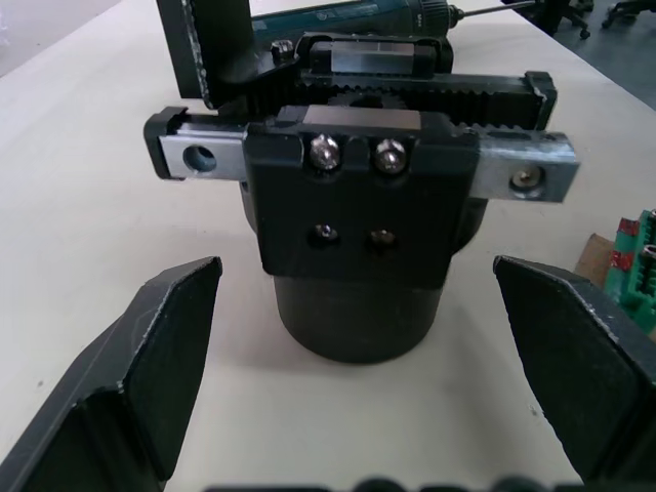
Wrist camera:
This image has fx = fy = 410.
What is the distance between the camera and point 158,117? Roughly is fine. 7cm
What is the distance between the camera and point 556,390? Roughly is fine. 7cm
What is the distance between the camera and point 327,145? Roughly is fine. 6cm
What is the distance between the camera and point 528,370? Roughly is fine. 8cm
What is the distance between the camera and point 289,45? Roughly is fine. 8cm
What is the distance between the camera and point 623,226? Roughly is fine. 13cm
Can you tell how far point 633,248 is from the camera? Roughly is fine. 12cm
